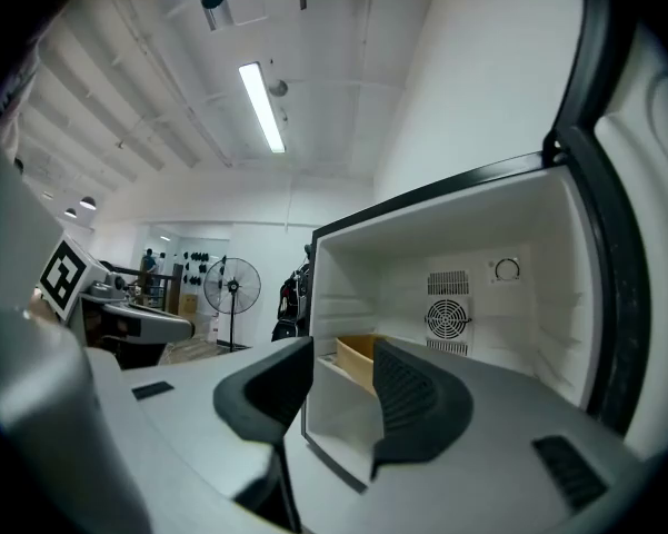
[INFO] closer: point <342, 188> or the container at <357, 358>: The container at <357, 358>
[INFO] point <292, 162> z-depth: 261.3 cm
[INFO] larger camera distance point <428, 309> or point <399, 146>: Point <399, 146>
[INFO] nearer to lens (point <412, 356> / point <303, 116>): Point <412, 356>
